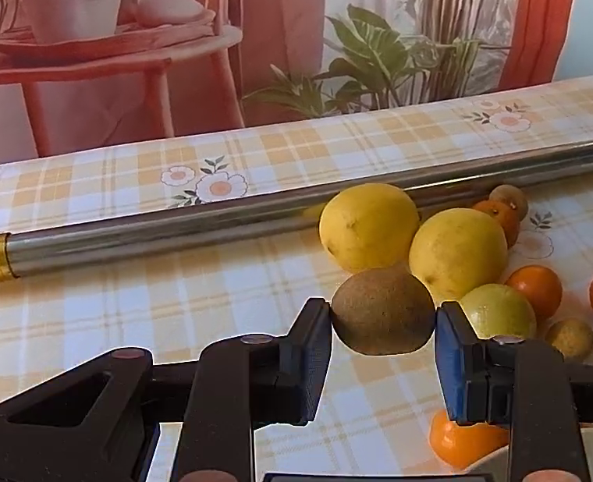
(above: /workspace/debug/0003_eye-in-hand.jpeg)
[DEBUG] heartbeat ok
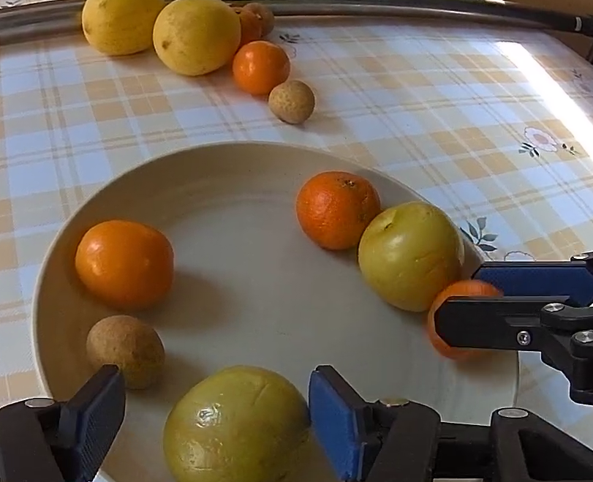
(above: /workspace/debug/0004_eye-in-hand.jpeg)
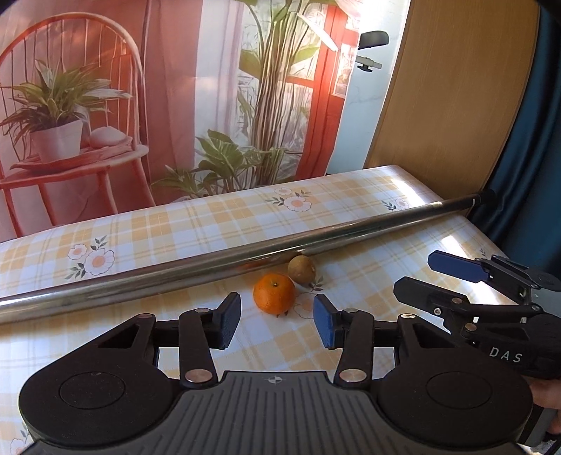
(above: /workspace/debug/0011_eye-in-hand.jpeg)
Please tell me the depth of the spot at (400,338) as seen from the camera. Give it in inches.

3

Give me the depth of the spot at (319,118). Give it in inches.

25

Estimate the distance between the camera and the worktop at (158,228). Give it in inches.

12

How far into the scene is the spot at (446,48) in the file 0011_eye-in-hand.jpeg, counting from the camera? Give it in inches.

14

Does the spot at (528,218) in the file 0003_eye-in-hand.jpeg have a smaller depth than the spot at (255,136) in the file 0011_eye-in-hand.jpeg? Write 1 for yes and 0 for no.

1

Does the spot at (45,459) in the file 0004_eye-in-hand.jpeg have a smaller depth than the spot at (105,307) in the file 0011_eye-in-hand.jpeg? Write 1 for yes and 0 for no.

1

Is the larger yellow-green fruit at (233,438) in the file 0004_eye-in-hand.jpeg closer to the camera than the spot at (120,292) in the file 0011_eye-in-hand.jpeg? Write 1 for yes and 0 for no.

1

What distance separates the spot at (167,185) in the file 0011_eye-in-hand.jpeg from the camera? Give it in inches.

24

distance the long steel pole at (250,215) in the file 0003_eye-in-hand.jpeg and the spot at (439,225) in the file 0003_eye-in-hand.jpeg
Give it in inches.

5

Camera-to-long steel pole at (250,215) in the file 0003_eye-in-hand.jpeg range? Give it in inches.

15

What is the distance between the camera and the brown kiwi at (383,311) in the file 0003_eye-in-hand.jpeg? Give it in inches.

6

